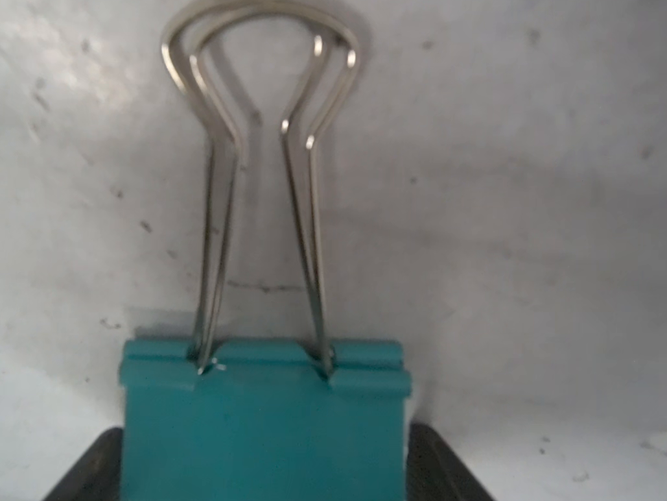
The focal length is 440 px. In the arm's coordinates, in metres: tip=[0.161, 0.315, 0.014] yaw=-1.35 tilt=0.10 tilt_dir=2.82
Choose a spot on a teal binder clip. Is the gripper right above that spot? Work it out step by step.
Teal binder clip: pixel (262, 441)
Spot straight below the gripper: (274, 440)
Error right in the picture ≈ -0.002 m
Error up in the picture ≈ 0.018 m
Picture right, in the arm's axes = (cos(yaw), sin(yaw)) = (cos(-1.35), sin(-1.35)) = (0.219, -0.976)
Picture up, in the arm's axes = (-sin(yaw), cos(yaw)) = (0.976, 0.219)
Move = error right × picture right + error up × picture up = -0.002 × (0.219, -0.976) + 0.018 × (0.976, 0.219) = (0.017, 0.006) m
Target = tip + move = (0.161, 0.315) + (0.017, 0.006) = (0.178, 0.321) m
Distance to move = √(0.017² + 0.006²) = 0.018 m
Lined up (within 0.02 m)? 0.018 < 0.02, so yes
